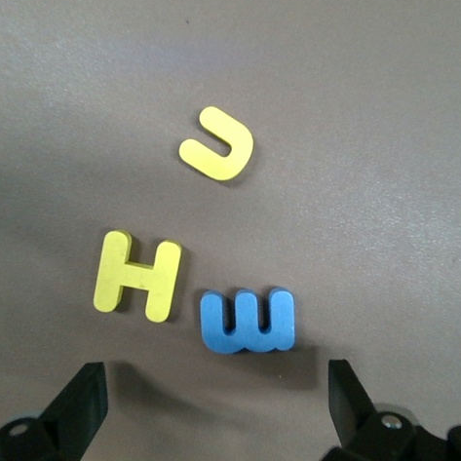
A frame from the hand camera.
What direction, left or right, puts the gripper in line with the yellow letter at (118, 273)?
left
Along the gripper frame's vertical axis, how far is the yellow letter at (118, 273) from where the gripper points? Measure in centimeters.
up: 4.5
